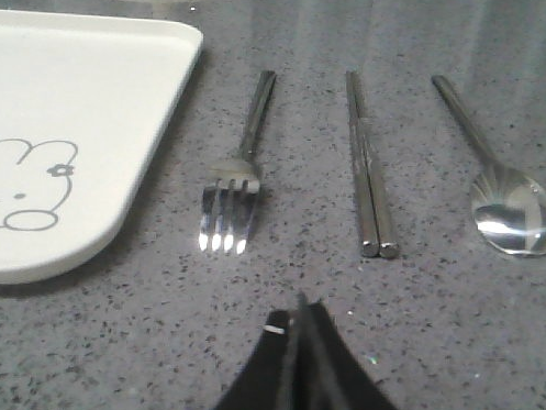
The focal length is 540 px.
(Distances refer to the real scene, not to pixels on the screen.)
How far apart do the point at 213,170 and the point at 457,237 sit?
0.108 metres

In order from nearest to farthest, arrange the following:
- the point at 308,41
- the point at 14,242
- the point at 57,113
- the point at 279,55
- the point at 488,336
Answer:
the point at 488,336 < the point at 14,242 < the point at 57,113 < the point at 279,55 < the point at 308,41

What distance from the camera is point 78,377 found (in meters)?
0.164

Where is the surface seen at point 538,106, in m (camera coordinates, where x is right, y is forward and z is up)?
(0.166, 0.334, 0.062)

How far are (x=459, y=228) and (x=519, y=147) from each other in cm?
8.9

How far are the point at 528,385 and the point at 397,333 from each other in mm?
42

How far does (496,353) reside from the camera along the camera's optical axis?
175mm

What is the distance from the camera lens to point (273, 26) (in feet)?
1.462

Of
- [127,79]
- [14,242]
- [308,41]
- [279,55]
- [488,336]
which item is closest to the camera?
[488,336]

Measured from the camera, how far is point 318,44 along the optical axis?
1.359ft

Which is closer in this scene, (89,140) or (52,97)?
(89,140)

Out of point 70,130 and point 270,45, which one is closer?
point 70,130

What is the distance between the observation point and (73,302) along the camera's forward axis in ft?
0.616

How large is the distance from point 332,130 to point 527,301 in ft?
0.468

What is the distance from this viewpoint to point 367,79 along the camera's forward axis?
362mm

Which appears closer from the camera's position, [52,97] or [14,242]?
[14,242]

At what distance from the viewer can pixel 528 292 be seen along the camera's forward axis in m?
0.198

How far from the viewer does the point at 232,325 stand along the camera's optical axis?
0.182 metres

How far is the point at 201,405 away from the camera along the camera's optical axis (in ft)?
0.515

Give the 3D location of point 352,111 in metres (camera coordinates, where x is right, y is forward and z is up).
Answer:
(0.046, 0.313, 0.054)

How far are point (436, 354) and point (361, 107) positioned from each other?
0.592ft

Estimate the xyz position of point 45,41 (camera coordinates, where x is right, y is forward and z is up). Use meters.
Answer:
(-0.159, 0.386, 0.115)

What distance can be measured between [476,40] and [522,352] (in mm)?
328
